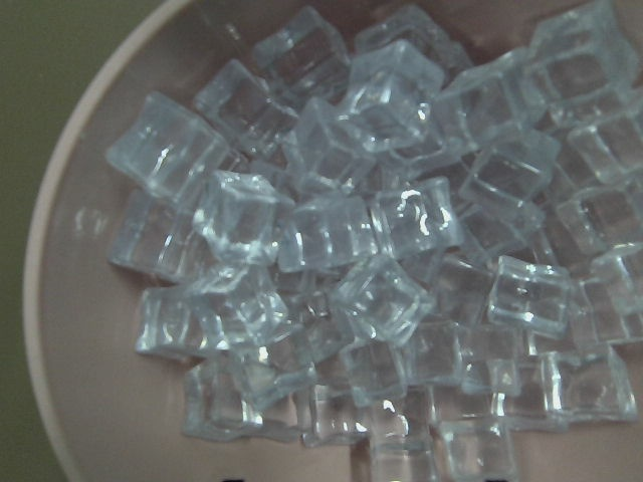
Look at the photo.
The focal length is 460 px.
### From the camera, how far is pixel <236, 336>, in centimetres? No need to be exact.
It's about 15 centimetres away.

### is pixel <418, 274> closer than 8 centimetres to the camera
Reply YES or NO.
NO.

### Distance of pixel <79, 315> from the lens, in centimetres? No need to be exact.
It's roughly 13 centimetres from the lens.

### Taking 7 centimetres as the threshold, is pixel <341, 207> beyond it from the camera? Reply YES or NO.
YES.

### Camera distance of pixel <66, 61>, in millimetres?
It's about 201 millimetres away.

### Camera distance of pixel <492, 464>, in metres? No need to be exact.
Somewhere near 0.17 metres.

